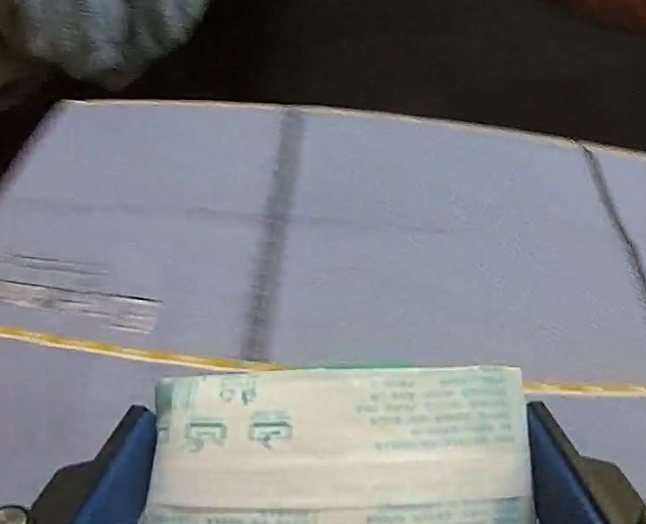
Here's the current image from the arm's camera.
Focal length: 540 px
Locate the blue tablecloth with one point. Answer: (426, 257)
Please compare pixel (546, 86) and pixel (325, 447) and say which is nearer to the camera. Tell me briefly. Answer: In the depth comparison of pixel (546, 86) and pixel (325, 447), the closer one is pixel (325, 447).
